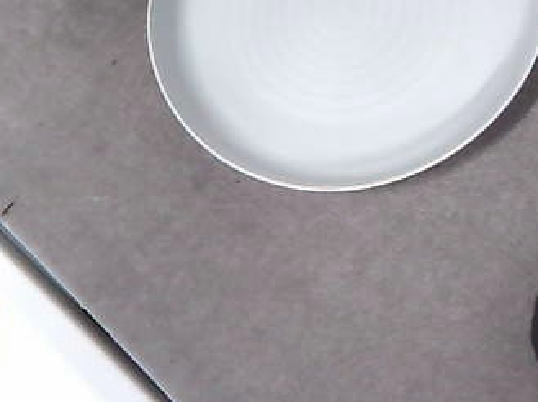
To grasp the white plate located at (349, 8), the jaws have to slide right.
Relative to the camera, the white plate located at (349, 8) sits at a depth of 35.1 centimetres.
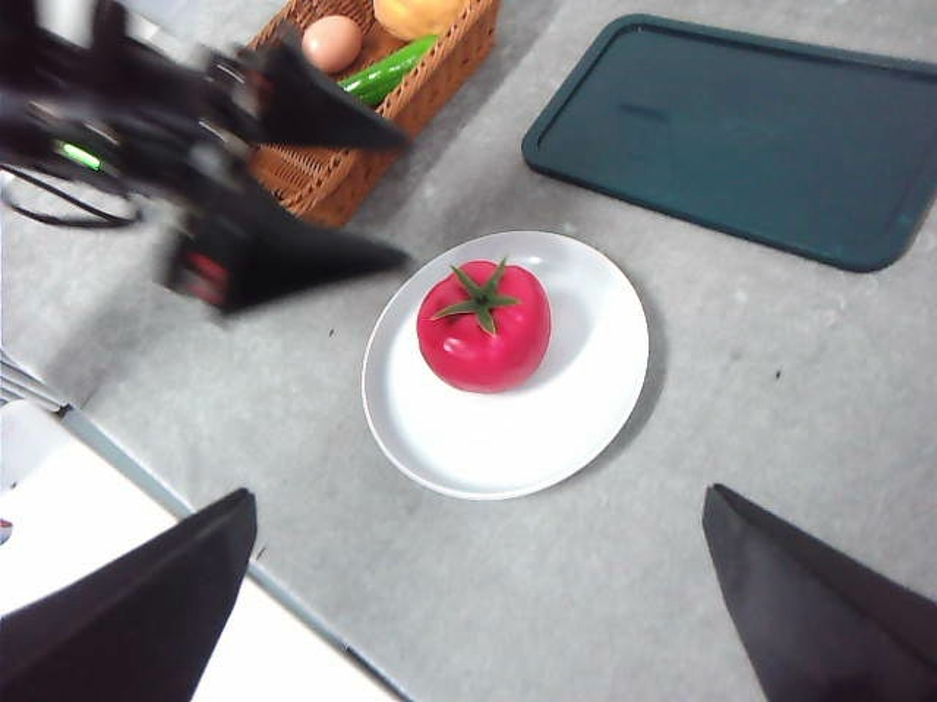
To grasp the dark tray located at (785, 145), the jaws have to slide right.
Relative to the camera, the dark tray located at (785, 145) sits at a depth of 43.7 centimetres.
